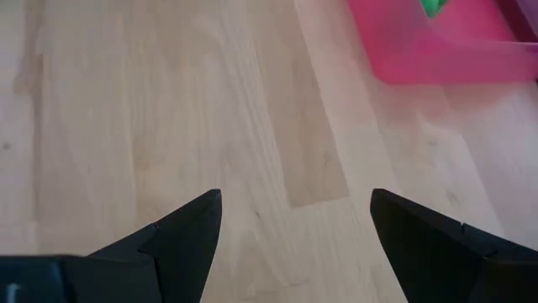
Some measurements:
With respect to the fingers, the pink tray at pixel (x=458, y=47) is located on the right.
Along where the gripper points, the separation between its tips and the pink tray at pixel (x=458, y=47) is 10.6 centimetres.
